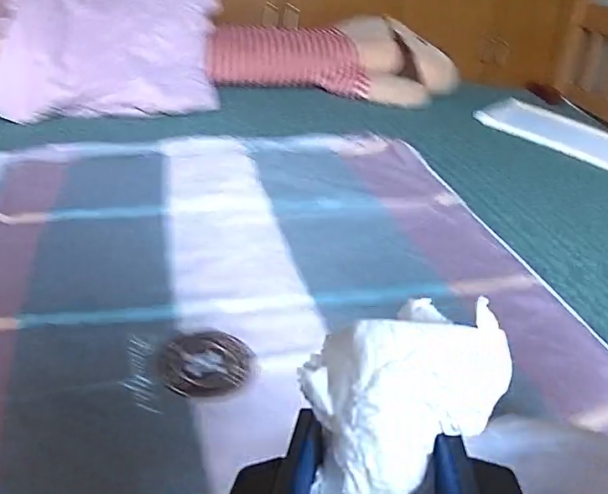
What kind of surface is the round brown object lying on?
A striped cloth
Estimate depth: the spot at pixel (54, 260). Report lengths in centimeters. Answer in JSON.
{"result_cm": 51.9}
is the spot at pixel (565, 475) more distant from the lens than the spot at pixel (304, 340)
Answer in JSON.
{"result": false}
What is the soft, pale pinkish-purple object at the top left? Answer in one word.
Pillow
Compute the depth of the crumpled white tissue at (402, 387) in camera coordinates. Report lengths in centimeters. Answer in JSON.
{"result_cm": 10.6}
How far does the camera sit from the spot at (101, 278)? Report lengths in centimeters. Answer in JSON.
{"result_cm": 50.1}
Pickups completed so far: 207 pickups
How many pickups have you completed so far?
I have completed 207 pickups so far.
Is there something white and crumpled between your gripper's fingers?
Yes, there is.
